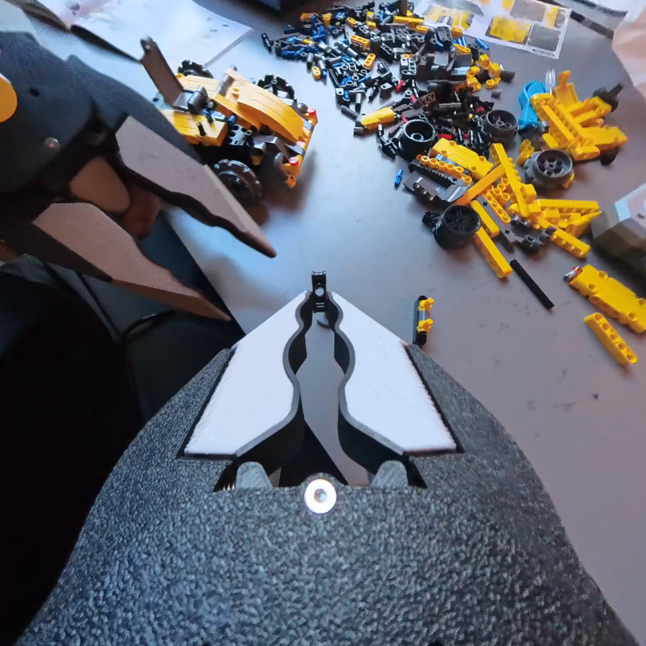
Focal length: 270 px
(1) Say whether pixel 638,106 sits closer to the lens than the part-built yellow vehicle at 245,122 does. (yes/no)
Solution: No.
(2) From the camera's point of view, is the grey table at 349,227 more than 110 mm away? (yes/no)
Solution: Yes.
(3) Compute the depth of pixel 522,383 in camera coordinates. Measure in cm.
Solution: 19.1
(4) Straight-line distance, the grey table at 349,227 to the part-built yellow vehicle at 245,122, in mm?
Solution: 115
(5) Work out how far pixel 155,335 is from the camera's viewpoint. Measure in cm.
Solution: 29.0
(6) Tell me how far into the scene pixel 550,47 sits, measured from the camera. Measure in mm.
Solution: 337
